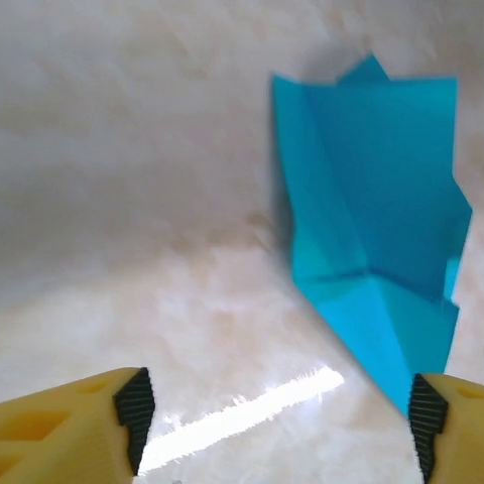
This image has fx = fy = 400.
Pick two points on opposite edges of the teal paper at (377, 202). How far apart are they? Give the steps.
Actual size ≈ 19.3 cm
Endpoints: (361, 63), (401, 411)
Apparent size = √((401 - 361)² + (411 - 63)²) = 350 px
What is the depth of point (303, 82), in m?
0.20
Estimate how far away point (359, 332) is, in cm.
20.5
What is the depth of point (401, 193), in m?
0.18
